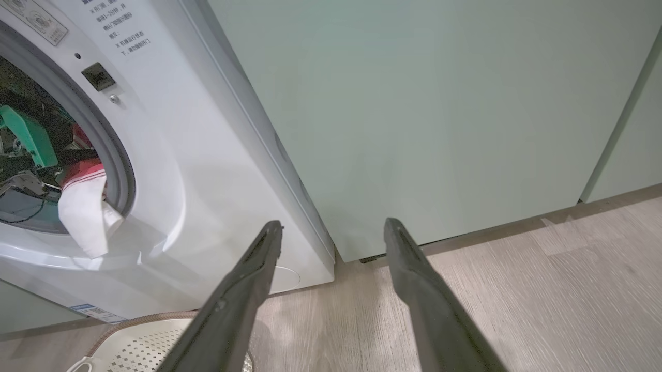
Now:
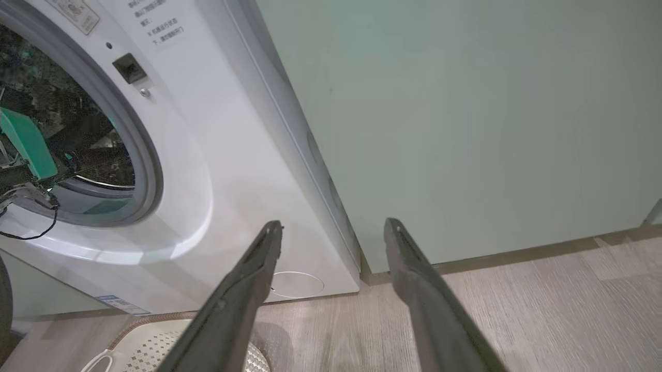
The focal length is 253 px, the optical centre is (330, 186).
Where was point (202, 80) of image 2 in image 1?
[171, 86]
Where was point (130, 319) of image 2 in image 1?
[107, 326]
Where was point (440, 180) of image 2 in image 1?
[397, 171]
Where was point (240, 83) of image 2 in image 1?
[207, 89]
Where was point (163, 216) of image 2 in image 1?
[140, 217]
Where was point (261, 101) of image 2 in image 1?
[228, 104]
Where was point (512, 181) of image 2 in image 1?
[460, 170]
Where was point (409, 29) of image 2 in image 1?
[356, 39]
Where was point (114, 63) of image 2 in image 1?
[82, 72]
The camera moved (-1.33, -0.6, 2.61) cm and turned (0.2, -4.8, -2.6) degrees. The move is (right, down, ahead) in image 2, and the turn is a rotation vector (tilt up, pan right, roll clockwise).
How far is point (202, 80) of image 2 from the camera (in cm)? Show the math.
Same point in image 1: (171, 86)
Lens distortion: small
With the camera's turn undone = (171, 86) rotated by (-0.2, 4.8, 2.6) degrees = (204, 85)
Disparity in y = 85 − 80 = 5 px, too small to triangulate
Depth by eye ≈ 21.0 cm
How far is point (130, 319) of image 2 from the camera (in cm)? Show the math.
Same point in image 1: (107, 326)
Lens distortion: too large to triangulate
Depth by eye ≈ 67.9 cm
